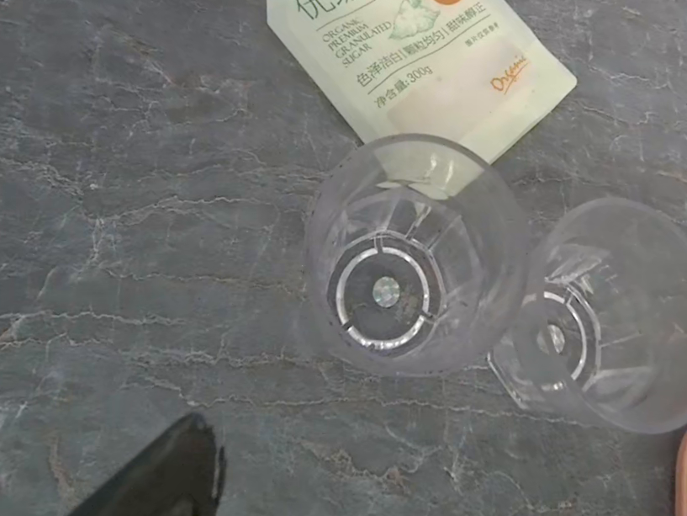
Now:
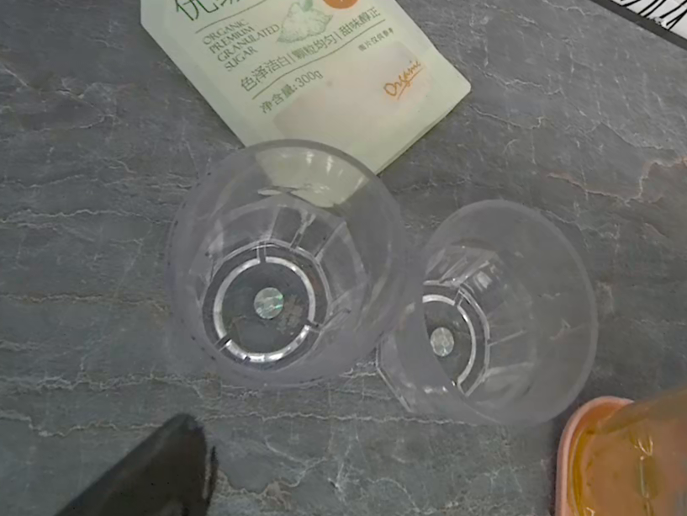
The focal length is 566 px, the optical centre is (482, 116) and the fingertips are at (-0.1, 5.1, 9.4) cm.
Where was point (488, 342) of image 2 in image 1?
[599, 343]
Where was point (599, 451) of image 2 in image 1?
out of view
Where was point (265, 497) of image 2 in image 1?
[385, 480]
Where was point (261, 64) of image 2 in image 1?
[375, 60]
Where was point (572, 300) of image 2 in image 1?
out of view
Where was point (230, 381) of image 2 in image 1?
[352, 366]
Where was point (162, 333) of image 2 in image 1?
[291, 316]
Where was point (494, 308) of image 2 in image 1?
[605, 308]
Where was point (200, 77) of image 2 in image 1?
[320, 73]
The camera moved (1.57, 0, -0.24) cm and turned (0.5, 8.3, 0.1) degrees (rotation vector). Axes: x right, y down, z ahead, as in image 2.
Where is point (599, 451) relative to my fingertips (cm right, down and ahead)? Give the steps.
In image 1: out of view, so can't triangulate
Depth by eye ≈ 28.3 cm
Right of the camera ≈ 5.8 cm
Down from the camera ≈ 15.6 cm
Offset = (right, down, depth) - fingertips = (5.8, 15.6, 28.3) - (-0.1, 5.1, 9.4) = (5.9, 10.5, 18.9) cm
Between the fingers? no
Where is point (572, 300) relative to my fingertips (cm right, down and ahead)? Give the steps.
In image 1: out of view, so can't triangulate
Depth by eye ≈ 25.5 cm
Right of the camera ≈ 4.1 cm
Down from the camera ≈ 7.7 cm
Offset = (right, down, depth) - fingertips = (4.1, 7.7, 25.5) - (-0.1, 5.1, 9.4) = (4.2, 2.6, 16.1) cm
Between the fingers? no
